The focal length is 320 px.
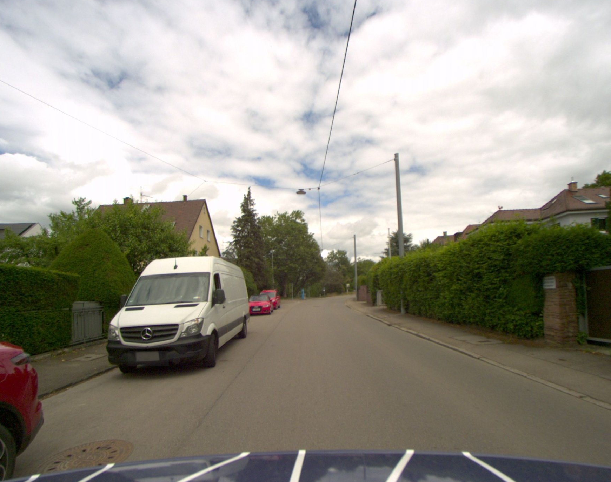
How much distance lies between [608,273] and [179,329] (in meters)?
8.99

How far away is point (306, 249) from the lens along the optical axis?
179 ft

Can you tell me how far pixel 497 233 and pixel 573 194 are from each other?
32.9m

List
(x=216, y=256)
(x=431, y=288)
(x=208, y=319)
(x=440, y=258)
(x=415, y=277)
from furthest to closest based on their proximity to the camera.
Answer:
(x=216, y=256)
(x=415, y=277)
(x=431, y=288)
(x=440, y=258)
(x=208, y=319)

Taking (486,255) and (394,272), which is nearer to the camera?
(486,255)

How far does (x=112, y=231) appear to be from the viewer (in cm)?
1361

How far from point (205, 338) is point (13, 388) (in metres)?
3.76

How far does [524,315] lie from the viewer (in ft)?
26.1

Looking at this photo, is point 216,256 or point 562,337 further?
point 216,256

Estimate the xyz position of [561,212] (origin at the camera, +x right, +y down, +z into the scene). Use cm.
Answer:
(2404, -248, 3111)

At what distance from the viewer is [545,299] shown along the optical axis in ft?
24.5

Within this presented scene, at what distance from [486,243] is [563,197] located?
3290cm

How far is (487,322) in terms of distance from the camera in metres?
9.45

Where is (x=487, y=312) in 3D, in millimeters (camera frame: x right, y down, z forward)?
(5462, 2167, 9452)

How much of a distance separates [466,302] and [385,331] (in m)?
3.48

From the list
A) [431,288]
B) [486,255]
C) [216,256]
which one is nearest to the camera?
[486,255]

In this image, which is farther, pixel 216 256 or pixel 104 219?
pixel 216 256

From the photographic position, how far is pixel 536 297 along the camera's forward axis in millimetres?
7570

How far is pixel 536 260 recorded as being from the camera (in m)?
7.35

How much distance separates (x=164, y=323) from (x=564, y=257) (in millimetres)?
8438

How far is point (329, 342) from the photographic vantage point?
393 inches

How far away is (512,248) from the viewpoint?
828 cm

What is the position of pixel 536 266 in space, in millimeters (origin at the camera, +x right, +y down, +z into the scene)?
(5307, 611, 7416)
